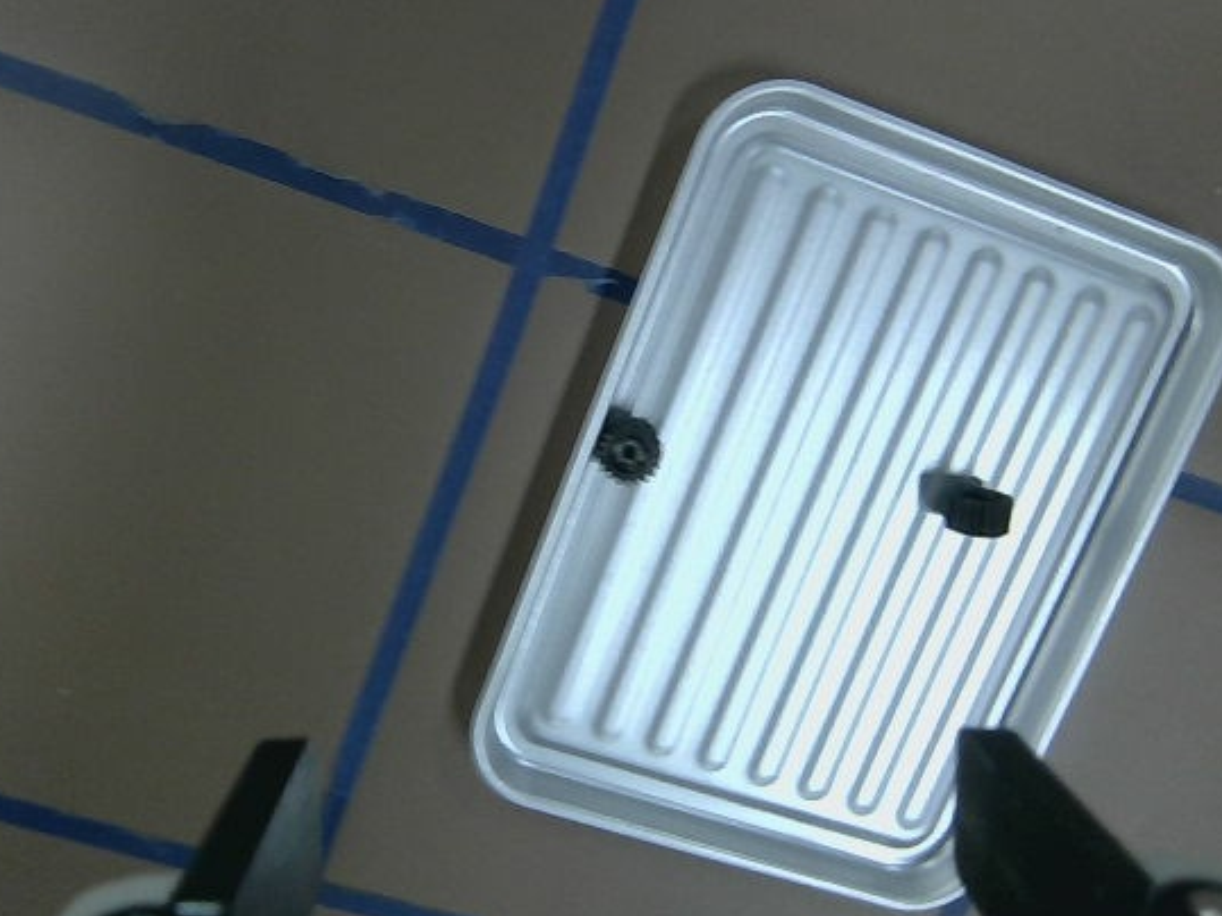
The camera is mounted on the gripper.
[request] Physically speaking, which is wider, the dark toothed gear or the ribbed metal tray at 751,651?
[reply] The ribbed metal tray
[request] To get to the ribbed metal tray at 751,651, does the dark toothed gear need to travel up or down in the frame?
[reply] Down
